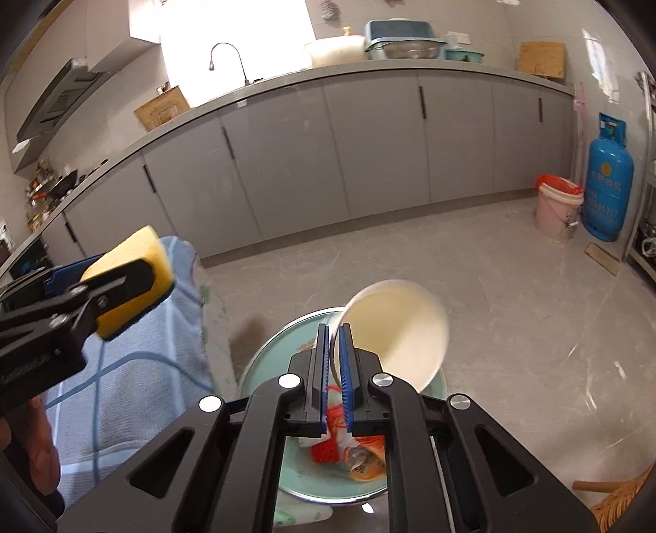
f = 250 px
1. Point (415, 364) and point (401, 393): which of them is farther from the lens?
point (415, 364)
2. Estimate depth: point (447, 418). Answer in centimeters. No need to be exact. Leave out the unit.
6
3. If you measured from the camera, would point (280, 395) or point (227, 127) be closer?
point (280, 395)
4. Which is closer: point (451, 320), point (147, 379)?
point (147, 379)
